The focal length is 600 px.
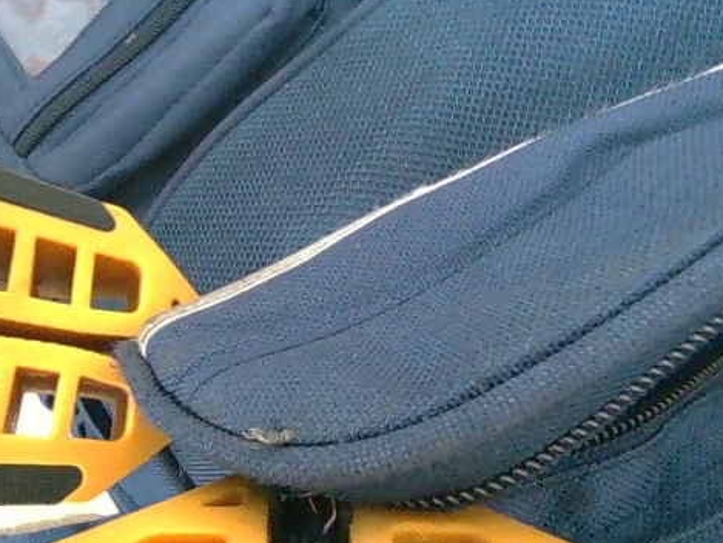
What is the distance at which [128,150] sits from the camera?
19.4 cm

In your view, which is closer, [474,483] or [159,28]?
[474,483]

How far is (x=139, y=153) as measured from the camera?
0.193 metres

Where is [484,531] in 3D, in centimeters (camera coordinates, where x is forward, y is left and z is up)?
(7.1, -1.4, -3.0)

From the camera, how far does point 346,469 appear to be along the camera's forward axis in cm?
6.7

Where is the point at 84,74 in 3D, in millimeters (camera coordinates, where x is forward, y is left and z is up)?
(200, 95, 68)

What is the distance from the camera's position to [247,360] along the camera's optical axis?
0.295 ft

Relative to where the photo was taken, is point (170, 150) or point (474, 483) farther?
point (170, 150)

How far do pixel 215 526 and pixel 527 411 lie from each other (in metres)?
0.039

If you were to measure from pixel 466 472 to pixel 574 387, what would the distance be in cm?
1.6

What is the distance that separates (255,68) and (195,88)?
20 mm

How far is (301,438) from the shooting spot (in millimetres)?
73

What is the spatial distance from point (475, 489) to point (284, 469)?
0.024 metres

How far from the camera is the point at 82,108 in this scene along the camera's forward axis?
20.0cm

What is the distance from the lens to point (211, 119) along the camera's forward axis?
191mm

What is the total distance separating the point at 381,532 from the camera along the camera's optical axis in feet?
0.229

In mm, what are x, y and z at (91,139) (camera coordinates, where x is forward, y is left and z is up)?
(194, 90, 44)

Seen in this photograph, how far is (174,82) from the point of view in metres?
0.189

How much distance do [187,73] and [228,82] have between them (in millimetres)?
15
